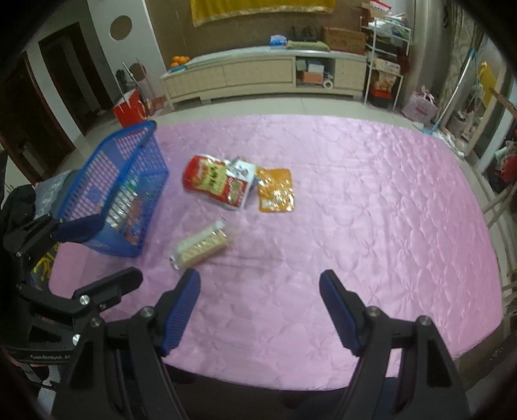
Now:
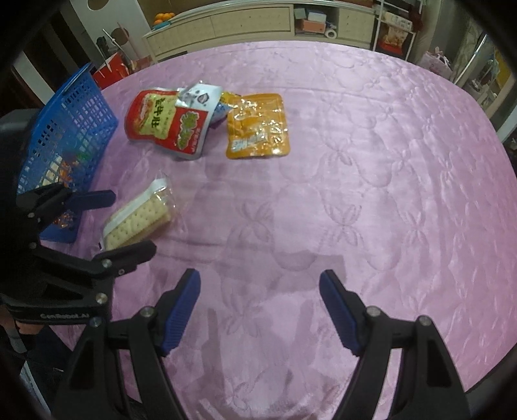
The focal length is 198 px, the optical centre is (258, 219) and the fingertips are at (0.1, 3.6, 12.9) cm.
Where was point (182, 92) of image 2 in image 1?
[229, 165]
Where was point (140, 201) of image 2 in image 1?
[206, 233]
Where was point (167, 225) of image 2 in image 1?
[225, 248]
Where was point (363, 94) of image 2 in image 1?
[343, 165]
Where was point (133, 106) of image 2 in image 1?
[190, 166]
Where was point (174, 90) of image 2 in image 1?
[222, 162]
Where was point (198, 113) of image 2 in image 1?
[242, 182]
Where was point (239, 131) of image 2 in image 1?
[266, 195]
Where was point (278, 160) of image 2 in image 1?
[289, 213]
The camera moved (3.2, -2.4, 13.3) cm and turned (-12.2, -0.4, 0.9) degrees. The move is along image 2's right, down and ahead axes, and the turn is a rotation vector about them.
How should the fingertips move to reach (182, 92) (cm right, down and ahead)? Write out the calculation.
Same point in image 1: (229, 165)
Lens distortion: too large to triangulate
Estimated depth ≈ 16.8 cm
Right of the camera ≈ -8.2 cm
Down from the camera ≈ -13.6 cm
Offset = (right, down, depth) - fingertips = (-8.2, -13.6, 16.8) - (0.1, 3.6, 12.9) = (-8.3, -17.2, 3.9) cm
If I closed now, would that point be between the fingertips? no
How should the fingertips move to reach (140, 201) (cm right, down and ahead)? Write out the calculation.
Same point in image 1: (206, 233)
Lens distortion: too large to triangulate
Estimated depth ≈ 15.5 cm
Right of the camera ≈ -10.7 cm
Down from the camera ≈ -1.6 cm
Offset = (right, down, depth) - fingertips = (-10.7, -1.6, 15.5) - (0.1, 3.6, 12.9) = (-10.8, -5.2, 2.6) cm
If I closed now, would that point be between the fingertips? no
